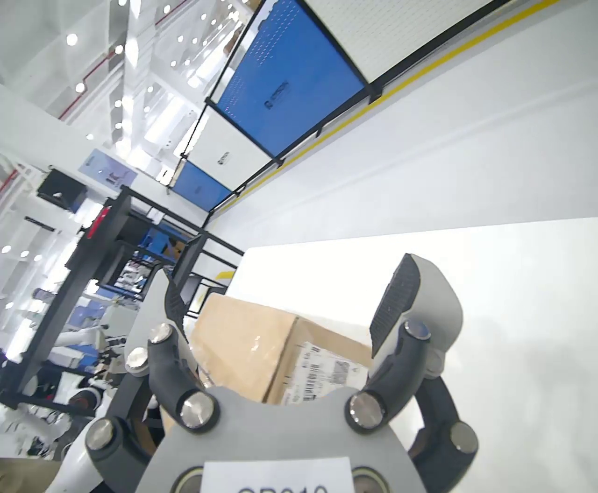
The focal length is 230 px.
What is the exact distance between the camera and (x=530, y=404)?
179 mm

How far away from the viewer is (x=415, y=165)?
1.303 meters

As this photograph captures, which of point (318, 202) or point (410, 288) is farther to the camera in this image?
point (318, 202)

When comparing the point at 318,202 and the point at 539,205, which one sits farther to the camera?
the point at 318,202

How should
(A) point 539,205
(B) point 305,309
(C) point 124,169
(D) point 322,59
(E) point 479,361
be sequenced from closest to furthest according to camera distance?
(E) point 479,361 < (B) point 305,309 < (A) point 539,205 < (D) point 322,59 < (C) point 124,169

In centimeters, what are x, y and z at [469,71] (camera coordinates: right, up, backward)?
(106.1, 100.8, -132.6)

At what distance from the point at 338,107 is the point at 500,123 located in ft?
5.093

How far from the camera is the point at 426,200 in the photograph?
1122mm

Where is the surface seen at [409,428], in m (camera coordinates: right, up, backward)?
(0.125, -0.220, -0.242)

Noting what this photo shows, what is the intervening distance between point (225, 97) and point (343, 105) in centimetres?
133.5

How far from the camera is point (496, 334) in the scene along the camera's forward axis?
22.5 cm

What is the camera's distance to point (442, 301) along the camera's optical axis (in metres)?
0.074

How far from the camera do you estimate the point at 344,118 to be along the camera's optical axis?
2360mm

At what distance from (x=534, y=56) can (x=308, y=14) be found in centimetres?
151.6

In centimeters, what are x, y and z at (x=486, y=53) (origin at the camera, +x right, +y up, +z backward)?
(114.9, 110.5, -127.6)

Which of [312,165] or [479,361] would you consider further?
[312,165]

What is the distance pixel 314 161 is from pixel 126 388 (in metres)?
2.494

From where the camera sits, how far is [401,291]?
84mm

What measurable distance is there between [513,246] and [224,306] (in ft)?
1.402

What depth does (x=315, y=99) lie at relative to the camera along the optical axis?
224.6cm

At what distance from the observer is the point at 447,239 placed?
0.318 metres

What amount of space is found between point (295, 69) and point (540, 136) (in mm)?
1928

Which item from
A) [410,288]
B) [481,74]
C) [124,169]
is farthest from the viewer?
[124,169]
